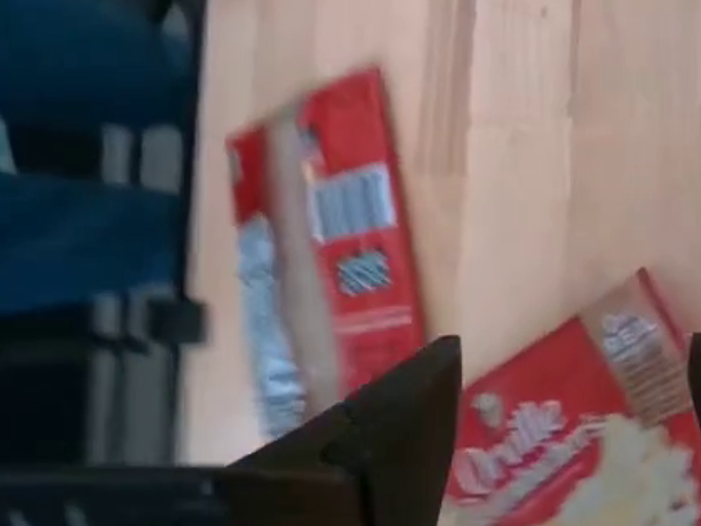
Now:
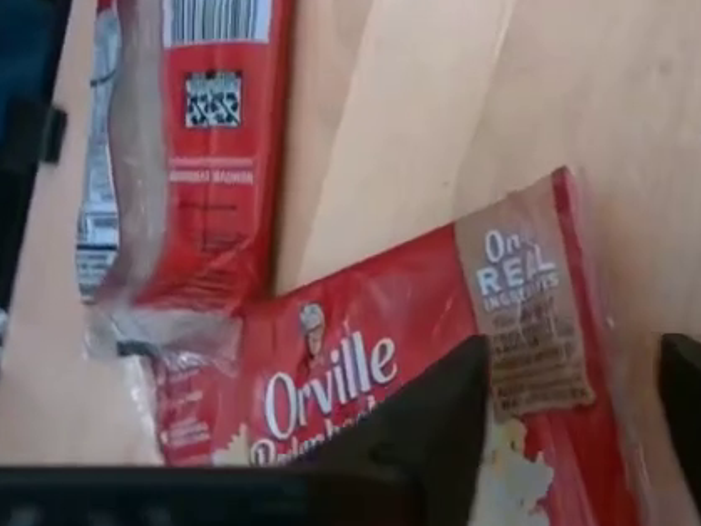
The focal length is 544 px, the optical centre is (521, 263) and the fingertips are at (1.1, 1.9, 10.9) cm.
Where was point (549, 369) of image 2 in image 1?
[668, 389]
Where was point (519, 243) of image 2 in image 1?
[627, 318]
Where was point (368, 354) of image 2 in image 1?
[538, 414]
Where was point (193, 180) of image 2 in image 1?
[360, 330]
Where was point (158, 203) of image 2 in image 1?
[330, 353]
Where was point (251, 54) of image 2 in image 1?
[388, 236]
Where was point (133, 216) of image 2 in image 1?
[312, 368]
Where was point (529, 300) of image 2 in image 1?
[643, 351]
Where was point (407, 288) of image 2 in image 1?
[556, 364]
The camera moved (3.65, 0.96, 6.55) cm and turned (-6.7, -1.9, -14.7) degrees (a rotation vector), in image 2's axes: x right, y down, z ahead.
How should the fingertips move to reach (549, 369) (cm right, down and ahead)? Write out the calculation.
Match in image 1: (668, 389)
Lens distortion: small
With the camera's turn undone = (668, 389) rotated by (6.7, 1.9, 14.7) degrees = (655, 360)
Shift in x = 655 − 549 = 106 px
Pixels from centre = 655 − 521 = 134 px
Depth = (focal length × move right − pixels from centre × move ahead) / shift = (544 × 3.65 − 134 × 6.55) / 106 = (1985.6 − 877.7) / 106 = 1107.9 / 106 = 10.5 cm
Right of the camera = (x − centre x) × depth / focal length = (549 − 521) × 10.5 / 544 = 0.5 cm
Down from the camera = (y − centre y) × depth / focal length = (369 − 263) × 10.5 / 544 = 2.0 cm
From the fingertips = (right, down, depth) − fingertips = (0.5, 2.0, 10.5) − (1.1, 1.9, 10.9) = (-0.6, 0.1, -0.4) cm
If I closed now, would that point be between the fingertips? yes
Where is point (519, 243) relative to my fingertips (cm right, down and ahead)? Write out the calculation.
Match in image 1: (627, 318)
Lens distortion: small
With the camera's turn undone = (627, 318) rotated by (6.7, 1.9, 14.7) degrees = (635, 282)
Shift in x = 635 − 519 = 116 px
Pixels from centre = 635 − 521 = 114 px
Depth = (focal length × move right − pixels from centre × move ahead) / shift = (544 × 3.65 − 114 × 6.55) / 116 = (1985.6 − 746.7) / 116 = 1238.9 / 116 = 10.7 cm
Right of the camera = (x − centre x) × depth / focal length = (519 − 521) × 10.7 / 544 = 0.0 cm
Down from the camera = (y − centre y) × depth / focal length = (243 − 263) × 10.7 / 544 = -0.4 cm
From the fingertips = (right, down, depth) − fingertips = (0.0, -0.4, 10.7) − (1.1, 1.9, 10.9) = (-1.1, -2.3, -0.2) cm
If I closed now, would that point be between the fingertips? no
